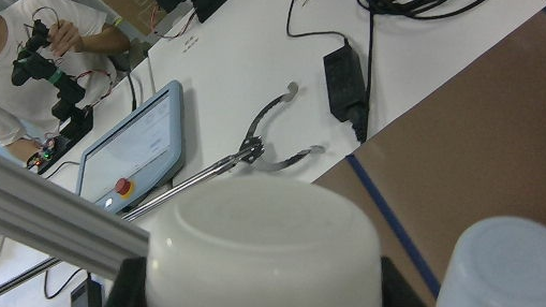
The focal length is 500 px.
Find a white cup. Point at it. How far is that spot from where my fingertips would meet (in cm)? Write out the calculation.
Where the fingertips would meet: pixel (254, 280), depth ≈ 16.0 cm
White cup: pixel (264, 264), depth ≈ 10.5 cm
Forward = object depth - fingertip depth = 10.5 - 16.0 = -5.5 cm
Right of the fingertips ≈ -0.2 cm
Down from the fingertips ≈ -2.3 cm
Total distance = √(forward² + right² + down²) = √((-5.5)² + (-0.2)² + (-2.3)²) = 6.0 cm
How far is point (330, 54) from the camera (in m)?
0.75
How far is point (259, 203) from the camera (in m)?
0.13
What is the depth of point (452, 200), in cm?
45.3
